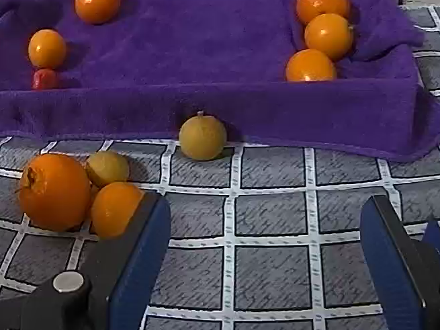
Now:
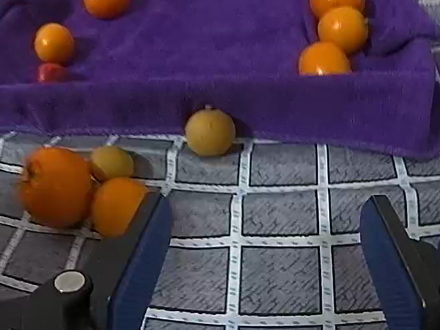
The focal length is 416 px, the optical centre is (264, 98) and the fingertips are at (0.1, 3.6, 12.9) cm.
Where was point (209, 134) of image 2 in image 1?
[202, 139]
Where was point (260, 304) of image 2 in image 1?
[254, 300]
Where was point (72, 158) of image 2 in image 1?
[71, 163]
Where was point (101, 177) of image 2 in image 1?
[99, 182]
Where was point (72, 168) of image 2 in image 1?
[70, 173]
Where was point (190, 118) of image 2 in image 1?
[183, 124]
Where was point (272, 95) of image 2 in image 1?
[261, 101]
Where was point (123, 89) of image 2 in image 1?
[117, 95]
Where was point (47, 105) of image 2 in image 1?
[43, 111]
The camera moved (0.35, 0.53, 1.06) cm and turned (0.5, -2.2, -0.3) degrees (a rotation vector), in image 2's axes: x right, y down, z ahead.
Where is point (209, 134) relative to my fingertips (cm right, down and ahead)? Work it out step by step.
In image 1: (202, 139)
Lens distortion: small
Without the rotation = (202, 139) rotated by (-0.5, 2.2, 0.3) degrees = (218, 142)
Shift in x = 218 - 209 = 9 px, too small to triangulate
Depth by eye ~ 22.4 cm
Right of the camera = (x - centre x) * depth / focal length = (209 - 264) * 22.4 / 416 = -3.0 cm
Down from the camera = (y - centre y) * depth / focal length = (134 - 98) * 22.4 / 416 = 1.9 cm
Offset = (right, down, depth) - fingertips = (-3.0, 1.9, 22.4) - (0.1, 3.6, 12.9) = (-3.1, -1.7, 9.5) cm
Is that point where the fingertips would close? no
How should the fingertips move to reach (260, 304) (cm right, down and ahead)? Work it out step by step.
In image 1: (254, 300)
Lens distortion: too large to triangulate
Depth by eye ~ 17.0 cm
Right of the camera ~ -0.2 cm
Down from the camera ~ 9.3 cm
Offset = (right, down, depth) - fingertips = (-0.2, 9.3, 17.0) - (0.1, 3.6, 12.9) = (-0.3, 5.7, 4.1) cm
Is that point where the fingertips would close? no
